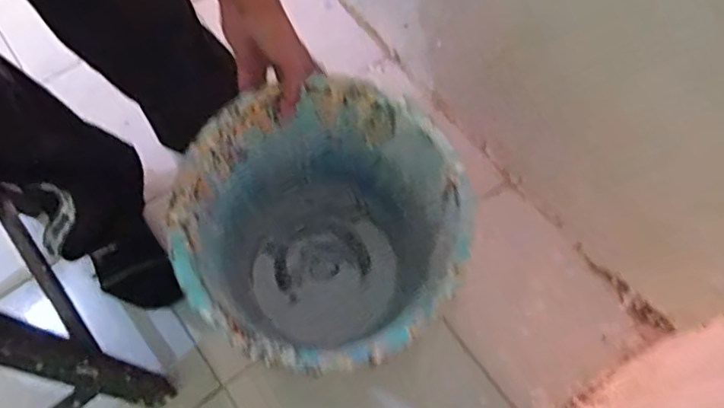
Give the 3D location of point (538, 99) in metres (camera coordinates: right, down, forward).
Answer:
(0.228, -0.135, 0.758)

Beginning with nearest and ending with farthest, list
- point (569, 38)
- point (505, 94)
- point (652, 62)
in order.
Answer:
1. point (652, 62)
2. point (569, 38)
3. point (505, 94)

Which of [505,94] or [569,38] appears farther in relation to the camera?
[505,94]

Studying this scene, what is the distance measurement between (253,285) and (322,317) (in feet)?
0.359

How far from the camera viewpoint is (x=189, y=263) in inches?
21.14

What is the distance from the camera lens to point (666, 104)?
60.7 cm

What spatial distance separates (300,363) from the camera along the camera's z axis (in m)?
0.511

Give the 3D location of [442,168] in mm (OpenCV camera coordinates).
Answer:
(80, -35, 584)

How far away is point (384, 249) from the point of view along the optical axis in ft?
2.752

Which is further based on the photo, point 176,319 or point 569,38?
point 176,319

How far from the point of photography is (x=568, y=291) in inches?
33.84

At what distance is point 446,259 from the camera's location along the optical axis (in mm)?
560

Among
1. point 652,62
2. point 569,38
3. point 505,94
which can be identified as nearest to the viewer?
point 652,62

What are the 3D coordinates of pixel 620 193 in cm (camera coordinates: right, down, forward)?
(31.6, -1.3, 72.1)

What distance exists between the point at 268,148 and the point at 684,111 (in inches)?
17.17

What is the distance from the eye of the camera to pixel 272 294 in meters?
0.841

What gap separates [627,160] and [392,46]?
444 mm

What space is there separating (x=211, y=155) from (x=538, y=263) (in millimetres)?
522

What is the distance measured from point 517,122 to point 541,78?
8.6cm

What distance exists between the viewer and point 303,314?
834mm

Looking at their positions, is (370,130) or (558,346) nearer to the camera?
(370,130)

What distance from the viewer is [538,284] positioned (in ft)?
2.830

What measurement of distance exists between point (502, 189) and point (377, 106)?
0.376 m
